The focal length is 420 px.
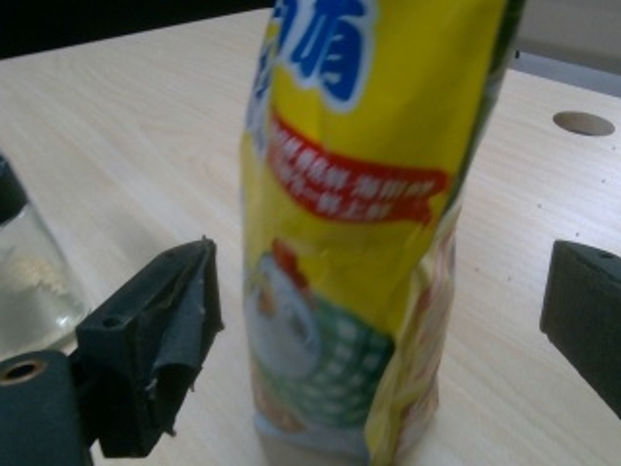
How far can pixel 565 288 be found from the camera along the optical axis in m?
0.084

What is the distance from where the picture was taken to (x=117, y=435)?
0.225 feet

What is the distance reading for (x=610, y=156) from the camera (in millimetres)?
303

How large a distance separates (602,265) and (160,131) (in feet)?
1.160

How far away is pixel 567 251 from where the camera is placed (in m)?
0.084

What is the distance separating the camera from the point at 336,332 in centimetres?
9.1

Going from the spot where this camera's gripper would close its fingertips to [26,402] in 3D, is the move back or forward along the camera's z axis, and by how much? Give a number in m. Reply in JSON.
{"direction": "back", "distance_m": 0.055}

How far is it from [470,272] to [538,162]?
0.453 ft

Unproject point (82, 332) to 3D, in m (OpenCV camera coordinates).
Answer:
(-0.033, 0.015, 0.065)

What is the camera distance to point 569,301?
0.272 ft

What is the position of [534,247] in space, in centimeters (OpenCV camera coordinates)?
(12.8, 0.8, 23.1)

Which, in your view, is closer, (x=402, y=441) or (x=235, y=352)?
(x=402, y=441)

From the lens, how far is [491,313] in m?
0.198

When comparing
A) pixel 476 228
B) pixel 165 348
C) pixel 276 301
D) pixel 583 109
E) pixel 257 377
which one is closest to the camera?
pixel 165 348

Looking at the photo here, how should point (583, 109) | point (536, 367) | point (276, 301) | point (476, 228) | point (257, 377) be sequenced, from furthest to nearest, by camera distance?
point (583, 109)
point (476, 228)
point (536, 367)
point (257, 377)
point (276, 301)

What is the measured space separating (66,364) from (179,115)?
1.165 feet

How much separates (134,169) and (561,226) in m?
0.293

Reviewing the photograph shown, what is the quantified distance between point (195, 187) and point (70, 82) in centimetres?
26.9

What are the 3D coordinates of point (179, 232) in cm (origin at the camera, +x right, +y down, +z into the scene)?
(-7.8, -0.1, 26.0)

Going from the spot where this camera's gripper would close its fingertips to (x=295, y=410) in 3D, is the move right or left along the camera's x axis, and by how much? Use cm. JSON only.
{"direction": "left", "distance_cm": 2.2}

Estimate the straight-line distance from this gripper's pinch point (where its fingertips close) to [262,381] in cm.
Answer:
5.4

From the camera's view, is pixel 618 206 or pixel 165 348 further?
pixel 618 206

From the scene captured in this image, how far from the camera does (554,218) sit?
0.820 feet

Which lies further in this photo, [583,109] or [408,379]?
[583,109]

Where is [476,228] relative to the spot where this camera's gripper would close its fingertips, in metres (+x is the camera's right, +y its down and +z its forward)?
(0.083, -0.009, 0.136)

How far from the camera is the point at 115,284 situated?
229 millimetres

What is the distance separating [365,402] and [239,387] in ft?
0.281
